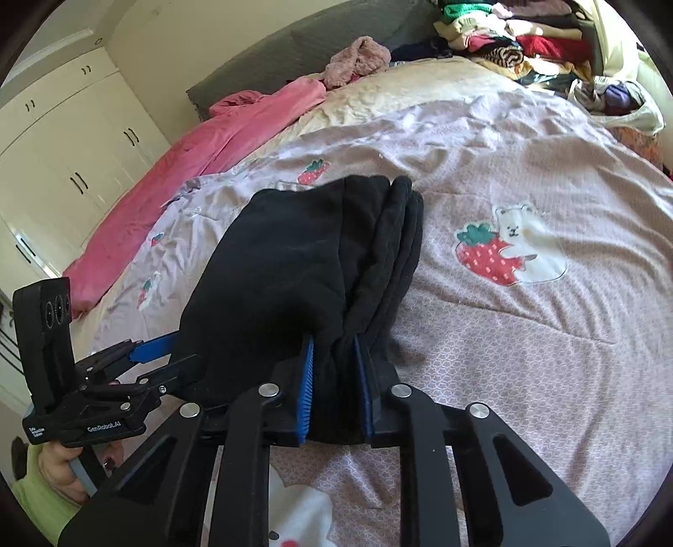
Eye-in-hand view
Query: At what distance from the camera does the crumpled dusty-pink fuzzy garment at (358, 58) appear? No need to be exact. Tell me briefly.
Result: Roughly 111 centimetres from the viewpoint.
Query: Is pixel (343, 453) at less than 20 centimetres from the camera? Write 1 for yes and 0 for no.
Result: 1
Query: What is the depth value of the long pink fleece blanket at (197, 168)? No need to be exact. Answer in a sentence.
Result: I'd say 79 centimetres.
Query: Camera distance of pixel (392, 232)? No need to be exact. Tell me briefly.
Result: 18 centimetres or so.
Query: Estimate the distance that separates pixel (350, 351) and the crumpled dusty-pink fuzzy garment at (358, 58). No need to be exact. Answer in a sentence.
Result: The distance is about 164 centimetres.
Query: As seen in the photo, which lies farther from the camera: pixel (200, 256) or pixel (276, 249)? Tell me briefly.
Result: Probably pixel (200, 256).
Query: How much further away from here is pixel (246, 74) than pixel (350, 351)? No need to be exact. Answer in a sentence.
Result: I'd say 139 centimetres.
